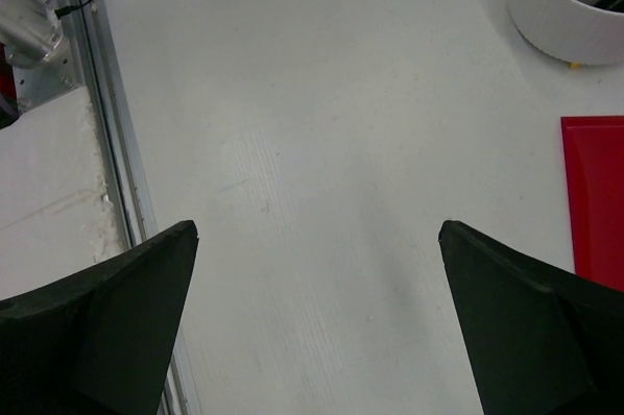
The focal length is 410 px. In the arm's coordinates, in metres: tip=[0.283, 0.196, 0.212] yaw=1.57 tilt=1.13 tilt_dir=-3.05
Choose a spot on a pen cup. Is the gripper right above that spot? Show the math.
Pen cup: at (573, 31)
Spot straight below the gripper: (369, 262)
Offset right in the picture ≈ 0.171 m
Offset up in the picture ≈ 0.169 m
Picture right, in the arm's axes = (cos(yaw), sin(yaw)) = (cos(1.57), sin(1.57)) = (0.001, 1.000)
Picture up, in the arm's axes = (-sin(yaw), cos(yaw)) = (-1.000, 0.001)
Move = offset right × picture right + offset up × picture up = 0.171 × (0.001, 1.000) + 0.169 × (-1.000, 0.001) = (-0.169, 0.171) m
New position = tip + move = (0.283, 0.196) + (-0.169, 0.171) = (0.114, 0.367) m
Distance to move = √((-0.169)² + 0.171²) = 0.240 m
Lined up (within 0.02 m)? 0.240 ≥ 0.02, so no
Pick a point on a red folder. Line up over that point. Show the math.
Red folder: at (607, 148)
Spot straight below the gripper: (369, 262)
Offset right in the picture ≈ 0.206 m
Offset up in the picture ≈ 0.090 m
Picture right, in the arm's axes = (cos(yaw), sin(yaw)) = (cos(1.57), sin(1.57)) = (0.001, 1.000)
Picture up, in the arm's axes = (-sin(yaw), cos(yaw)) = (-1.000, 0.001)
Move = offset right × picture right + offset up × picture up = 0.206 × (0.001, 1.000) + 0.090 × (-1.000, 0.001) = (-0.090, 0.206) m
New position = tip + move = (0.283, 0.196) + (-0.090, 0.206) = (0.193, 0.402) m
Distance to move = √((-0.090)² + 0.206²) = 0.225 m
Already lined up (within 0.02 m)? 0.225 ≥ 0.02, so no
